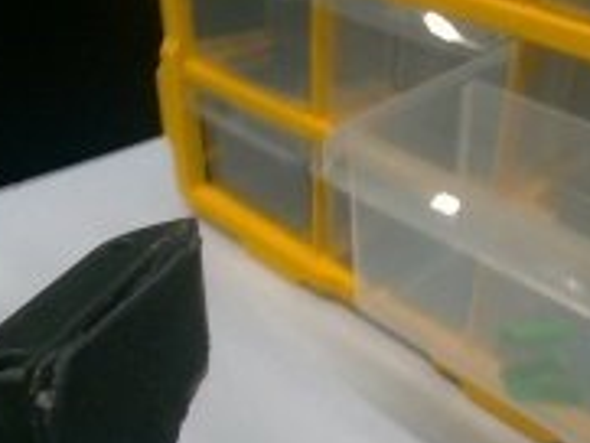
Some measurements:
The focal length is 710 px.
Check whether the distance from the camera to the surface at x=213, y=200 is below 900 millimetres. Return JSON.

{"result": true}

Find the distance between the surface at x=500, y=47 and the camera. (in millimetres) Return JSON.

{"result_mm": 287}

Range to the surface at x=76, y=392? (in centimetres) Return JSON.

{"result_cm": 7.1}

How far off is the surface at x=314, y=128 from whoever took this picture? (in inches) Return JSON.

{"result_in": 15.8}

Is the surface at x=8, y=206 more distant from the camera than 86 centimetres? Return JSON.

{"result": false}

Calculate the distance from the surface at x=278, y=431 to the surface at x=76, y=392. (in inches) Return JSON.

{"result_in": 12.5}

